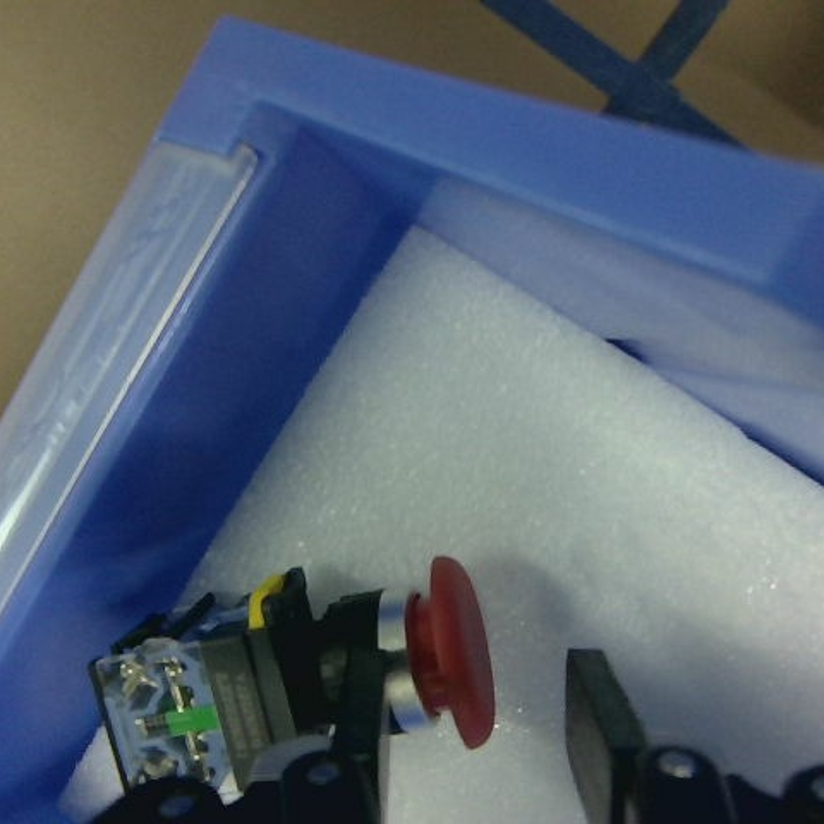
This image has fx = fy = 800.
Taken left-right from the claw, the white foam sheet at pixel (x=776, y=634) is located 7.1 cm to the right.
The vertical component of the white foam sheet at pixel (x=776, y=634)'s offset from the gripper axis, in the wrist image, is 0.4 cm up.
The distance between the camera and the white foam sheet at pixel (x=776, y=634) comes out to 18.3 cm.
